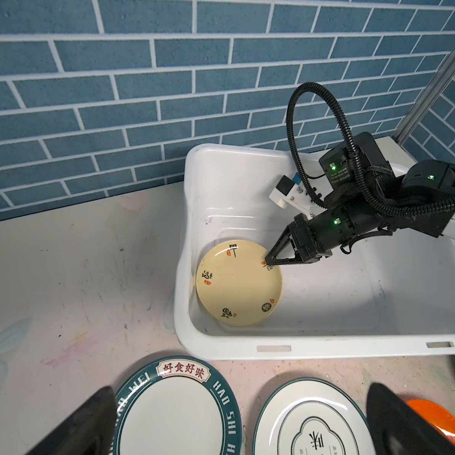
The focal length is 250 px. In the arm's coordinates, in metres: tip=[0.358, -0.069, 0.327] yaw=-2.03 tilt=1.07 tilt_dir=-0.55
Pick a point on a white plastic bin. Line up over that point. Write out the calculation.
White plastic bin: at (338, 348)
Going straight down, the gripper lands at: (200, 424)
Gap right in the picture ≈ 0.143 m
Gap up in the picture ≈ 0.063 m
Picture right, in the arm's axes = (cos(yaw), sin(yaw)) = (cos(-2.03), sin(-2.03)) = (-0.443, -0.896)
Picture up, in the arm's axes = (-sin(yaw), cos(yaw)) = (0.896, -0.443)
Move = gap right * picture right + gap up * picture up = 0.143 * (-0.443, -0.896) + 0.063 * (0.896, -0.443) = (-0.007, -0.156) m
Goal = tip + move = (0.358, -0.069) + (-0.007, -0.156) = (0.351, -0.225) m
Distance to move = sqrt((-0.007)^2 + (-0.156)^2) = 0.156 m
Lined up before the move (within 0.02 m)? 0.156 >= 0.02, so no
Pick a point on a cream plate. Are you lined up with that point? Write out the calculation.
Cream plate: at (238, 283)
Going straight down, the gripper lands at: (200, 424)
Gap right in the picture ≈ 0.052 m
Gap up in the picture ≈ 0.197 m
Picture right, in the arm's axes = (cos(yaw), sin(yaw)) = (cos(-2.03), sin(-2.03)) = (-0.443, -0.896)
Picture up, in the arm's axes = (-sin(yaw), cos(yaw)) = (0.896, -0.443)
Move = gap right * picture right + gap up * picture up = 0.052 * (-0.443, -0.896) + 0.197 * (0.896, -0.443) = (0.153, -0.134) m
Goal = tip + move = (0.358, -0.069) + (0.153, -0.134) = (0.511, -0.203) m
Distance to move = sqrt(0.153^2 + (-0.134)^2) = 0.203 m
Lined up (within 0.02 m)? 0.203 >= 0.02, so no
